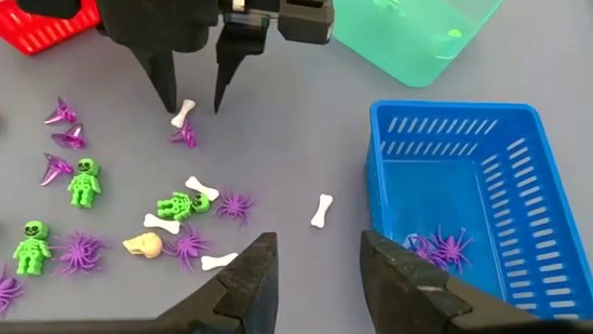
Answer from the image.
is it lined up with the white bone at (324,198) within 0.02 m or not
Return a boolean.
false
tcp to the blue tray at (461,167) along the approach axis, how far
16.7 cm
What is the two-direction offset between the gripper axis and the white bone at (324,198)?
right: 1.9 cm / down: 3.7 cm
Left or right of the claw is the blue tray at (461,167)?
right
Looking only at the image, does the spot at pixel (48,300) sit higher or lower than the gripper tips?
lower
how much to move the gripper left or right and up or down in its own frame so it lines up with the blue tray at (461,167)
right: 12.8 cm / down: 2.1 cm
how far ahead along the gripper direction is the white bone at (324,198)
14.2 cm
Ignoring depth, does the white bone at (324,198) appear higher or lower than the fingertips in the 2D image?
higher
